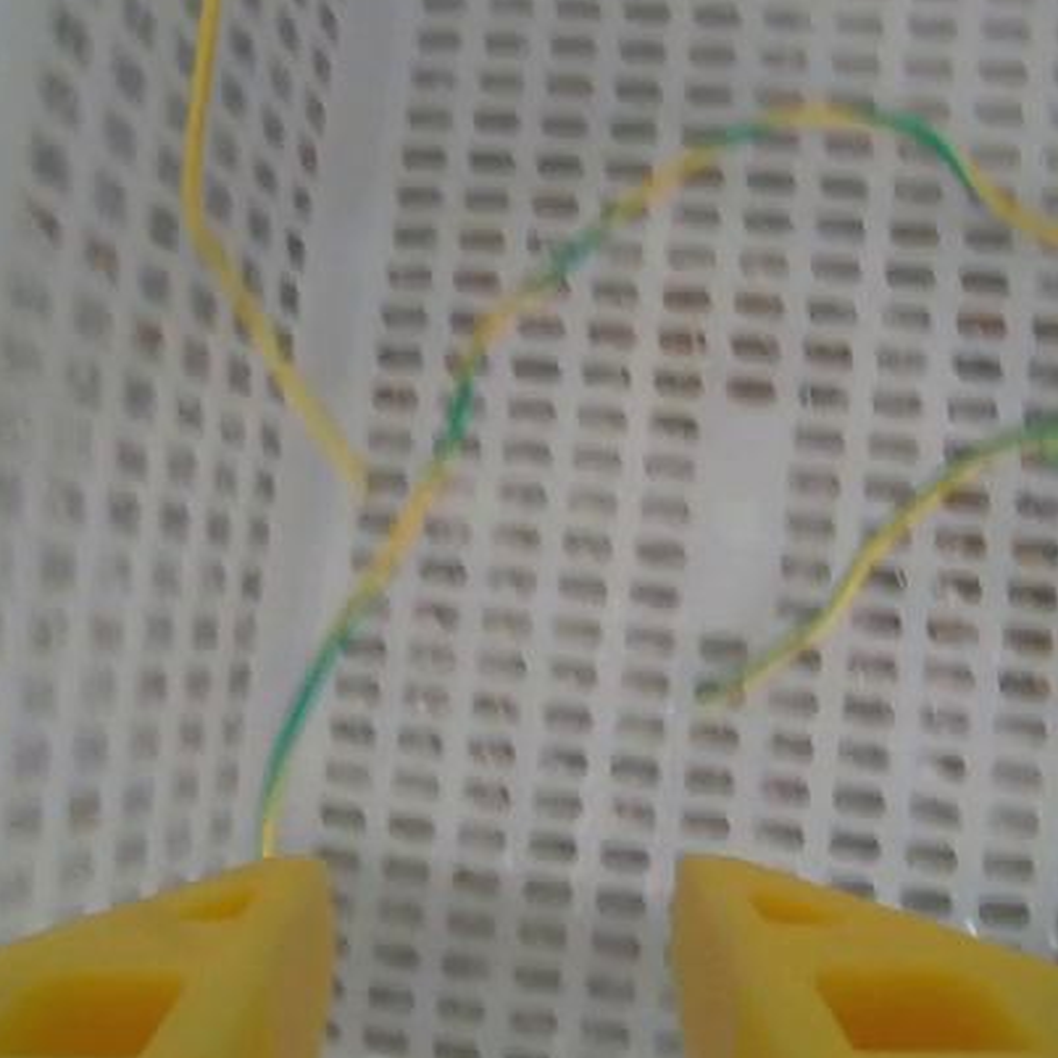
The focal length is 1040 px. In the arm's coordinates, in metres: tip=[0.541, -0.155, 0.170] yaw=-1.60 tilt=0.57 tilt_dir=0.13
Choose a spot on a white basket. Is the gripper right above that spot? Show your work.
White basket: at (1043, 748)
Spot straight below the gripper: (563, 758)
Error right in the image ≈ 0.100 m
Error up in the image ≈ 0.003 m
Image right, in the arm's axes = (cos(yaw), sin(yaw)) = (cos(-1.60), sin(-1.60)) = (-0.029, -1.000)
Image up, in the arm's axes = (-sin(yaw), cos(yaw)) = (1.000, -0.029)
Move = error right × image right + error up × image up = 0.100 × (-0.029, -1.000) + 0.003 × (1.000, -0.029) = (0.000, -0.100) m
Goal = tip + move = (0.541, -0.155) + (0.000, -0.100) = (0.541, -0.255) m
Distance to move = √(0.000² + (-0.100)²) = 0.100 m
Lined up (within 0.02 m)? 0.100 ≥ 0.02, so no
